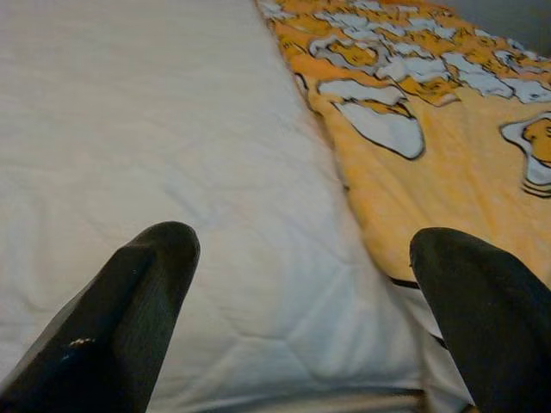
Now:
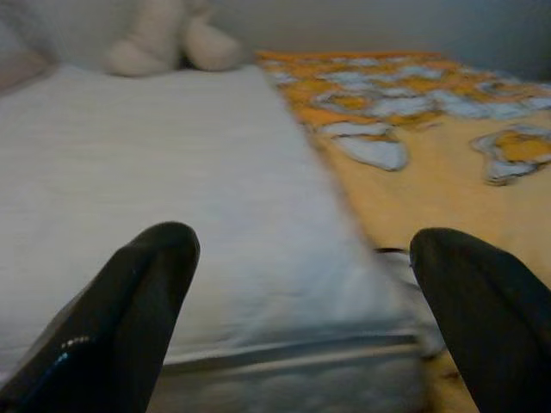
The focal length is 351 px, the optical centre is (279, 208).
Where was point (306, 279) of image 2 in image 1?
[291, 309]
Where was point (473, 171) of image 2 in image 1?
[507, 171]
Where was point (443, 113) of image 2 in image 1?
[464, 84]
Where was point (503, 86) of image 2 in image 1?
[525, 59]
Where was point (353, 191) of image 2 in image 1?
[363, 186]
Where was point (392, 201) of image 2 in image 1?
[412, 207]
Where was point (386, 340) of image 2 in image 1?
[384, 391]
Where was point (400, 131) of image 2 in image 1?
[416, 102]
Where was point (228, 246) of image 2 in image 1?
hidden
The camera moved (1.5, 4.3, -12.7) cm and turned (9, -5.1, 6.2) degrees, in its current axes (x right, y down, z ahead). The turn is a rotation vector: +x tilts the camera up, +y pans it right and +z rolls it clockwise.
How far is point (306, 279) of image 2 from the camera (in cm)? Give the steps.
In image 1: (291, 309)
Lens distortion: small
Without the rotation = (291, 309) rotated by (-9, 5.1, -6.2) degrees = (339, 369)
Disparity in y = 369 − 279 = 90 px
Pixels from centre = 369 − 208 = 161 px
Depth = (focal length × move down − pixels from centre × move ahead) ÷ disparity = (351 × 4.3 − 161 × (-12.7)) ÷ 90 = (1509.3 − (-2044.7)) ÷ 90 = 3554 ÷ 90 = 39.5 cm
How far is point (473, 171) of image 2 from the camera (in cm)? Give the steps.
In image 1: (507, 171)
Lens distortion: small
Without the rotation = (507, 171) rotated by (-9, 5.1, -6.2) degrees = (549, 198)
Disparity in x = 549 − 473 = 76 px
Pixels from centre = 549 − 279 = 270 px
Depth = (focal length × move right − pixels from centre × move ahead) ÷ disparity = (351 × 1.5 − 270 × (-12.7)) ÷ 76 = (526.5 − (-3429)) ÷ 76 = 3955.5 ÷ 76 = 52.0 cm
